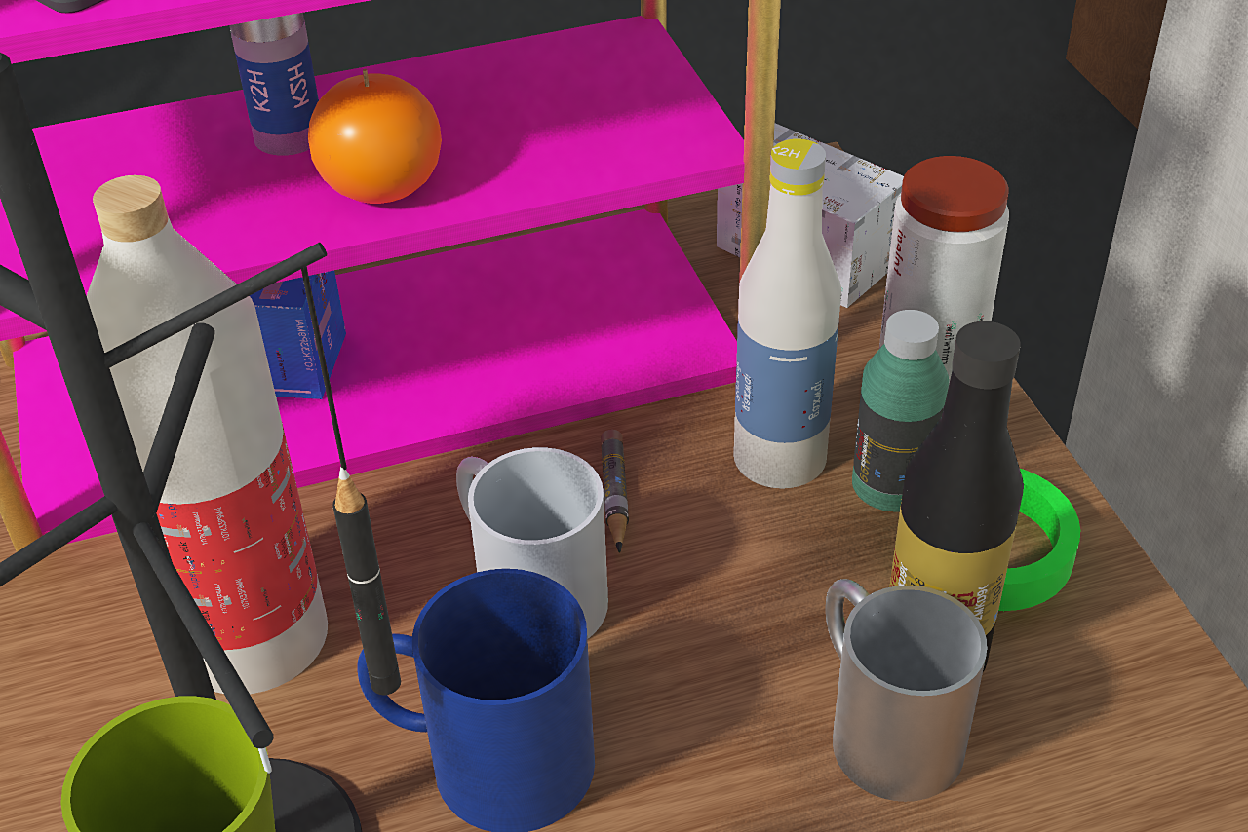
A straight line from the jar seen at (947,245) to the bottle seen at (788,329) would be 129 millimeters long.
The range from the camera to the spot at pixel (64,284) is 553 millimeters.
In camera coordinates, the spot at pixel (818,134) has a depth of 2405 millimeters.
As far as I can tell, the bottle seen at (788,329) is 918 millimeters from the camera.
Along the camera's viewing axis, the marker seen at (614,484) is 993 millimeters out.
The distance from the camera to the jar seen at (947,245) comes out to 974 millimeters.
